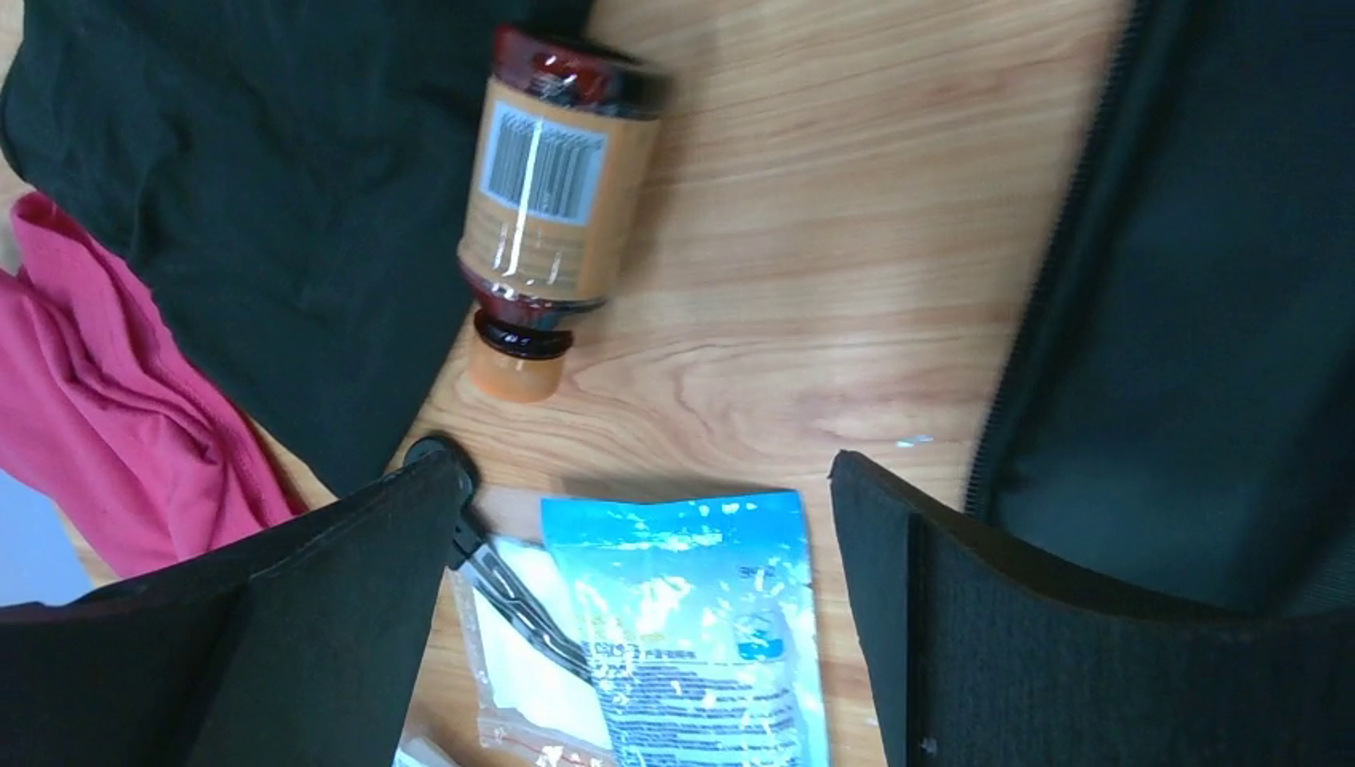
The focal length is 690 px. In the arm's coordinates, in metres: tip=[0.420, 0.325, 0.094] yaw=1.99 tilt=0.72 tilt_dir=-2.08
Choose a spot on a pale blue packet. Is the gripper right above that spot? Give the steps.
Pale blue packet: at (684, 571)
Spot straight below the gripper: (755, 385)
Error right in the image ≈ -0.017 m
Error up in the image ≈ -0.063 m
Image right, in the arm's axes = (cos(yaw), sin(yaw)) = (cos(1.99), sin(1.99)) = (-0.407, 0.913)
Image up, in the arm's axes = (-sin(yaw), cos(yaw)) = (-0.913, -0.407)
Move = error right × image right + error up × image up = -0.017 × (-0.407, 0.913) + (-0.063) × (-0.913, -0.407) = (0.064, 0.010) m
Target = tip + move = (0.420, 0.325) + (0.064, 0.010) = (0.484, 0.335) m
Length of the move = √(0.064² + 0.010²) = 0.065 m
Lined up (within 0.02 m)? 0.065 ≥ 0.02, so no
